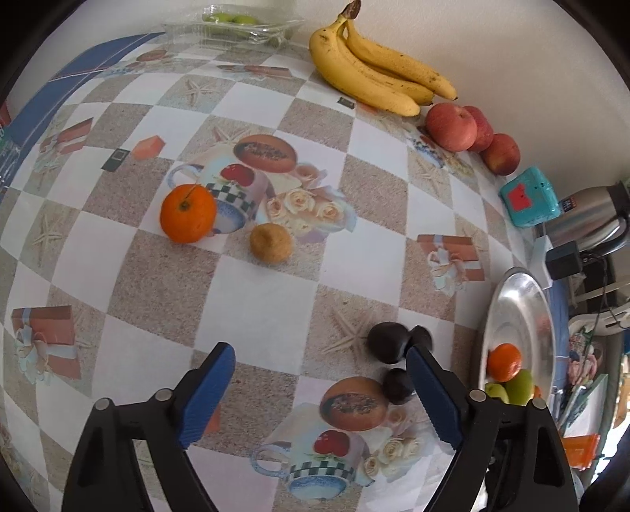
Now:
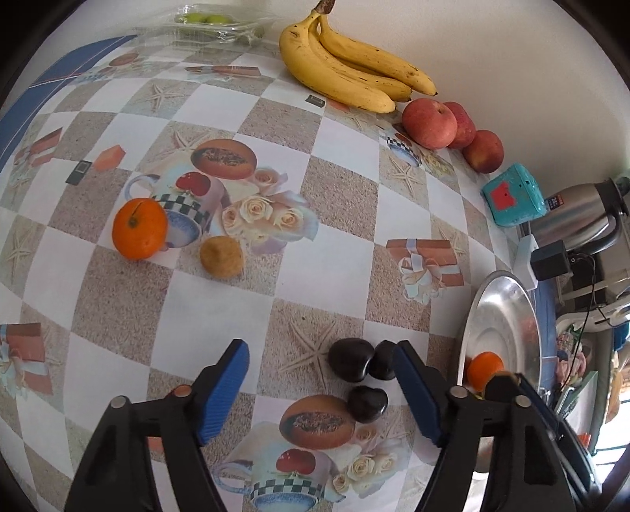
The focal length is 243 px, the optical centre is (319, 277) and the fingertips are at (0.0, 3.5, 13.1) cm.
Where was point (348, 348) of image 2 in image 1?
[385, 332]
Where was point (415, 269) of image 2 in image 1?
[442, 263]
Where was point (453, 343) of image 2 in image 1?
[474, 334]
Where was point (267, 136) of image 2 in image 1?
[305, 134]
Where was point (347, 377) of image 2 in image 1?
[384, 359]
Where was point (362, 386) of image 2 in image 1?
[397, 369]
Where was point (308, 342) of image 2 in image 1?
[349, 326]
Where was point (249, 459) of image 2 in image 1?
[287, 441]
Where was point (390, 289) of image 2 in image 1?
[420, 280]
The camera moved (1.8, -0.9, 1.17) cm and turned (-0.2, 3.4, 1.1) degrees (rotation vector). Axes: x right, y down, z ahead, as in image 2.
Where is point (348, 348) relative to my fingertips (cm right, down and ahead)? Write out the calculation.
Same point in image 1: (385, 332)
Lens distortion: too large to triangulate
Depth by eye: about 13.7 cm
Right of the camera: about 1.7 cm
Down from the camera: about 4.2 cm
From the fingertips = (right, down, depth) - fingertips = (1.7, 4.2, 13.7) - (0.0, 3.5, 13.1) = (1.7, 0.7, 0.6) cm
Would closing now pinch that exact spot? yes
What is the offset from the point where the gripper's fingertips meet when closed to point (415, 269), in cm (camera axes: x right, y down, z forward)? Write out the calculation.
Same point in image 1: (442, 263)
Lens distortion: small
With the camera's turn undone = (442, 263) rotated by (0.2, -3.4, -1.1) degrees = (424, 260)
Parallax in x = 424 - 415 = 9 px, too small to triangulate
Depth by eye: about 19.7 cm
Right of the camera: about 8.3 cm
Down from the camera: about -0.6 cm
From the fingertips = (right, down, depth) - fingertips = (8.3, -0.6, 19.7) - (0.0, 3.5, 13.1) = (8.3, -4.1, 6.6) cm
Would closing now pinch that exact spot? no
